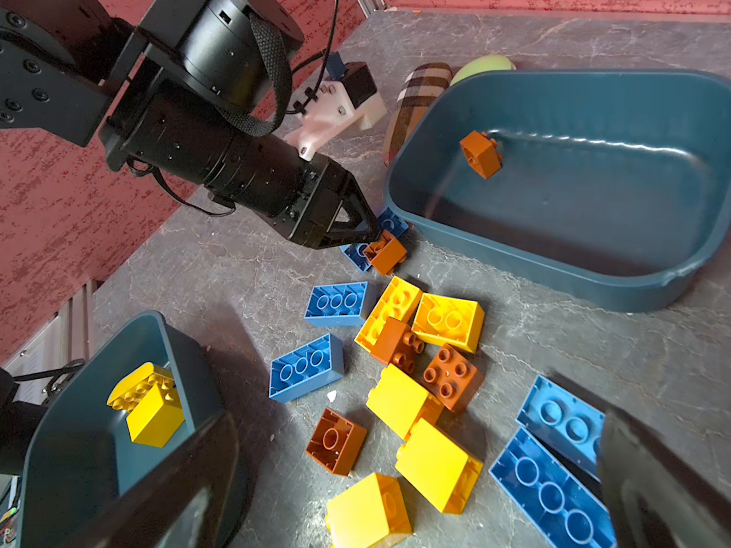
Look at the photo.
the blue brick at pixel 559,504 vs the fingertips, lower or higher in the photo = lower
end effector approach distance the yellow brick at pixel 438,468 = 7 cm
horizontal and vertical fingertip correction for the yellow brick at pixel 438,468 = 2 cm right, then 13 cm down
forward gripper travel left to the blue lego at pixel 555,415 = 9 cm
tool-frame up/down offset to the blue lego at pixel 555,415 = 12 cm down
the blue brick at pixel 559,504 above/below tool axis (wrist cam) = 13 cm down
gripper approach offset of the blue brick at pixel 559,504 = 5 cm
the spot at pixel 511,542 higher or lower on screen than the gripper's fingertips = lower
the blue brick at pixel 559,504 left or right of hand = right
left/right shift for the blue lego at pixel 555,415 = 9 cm right
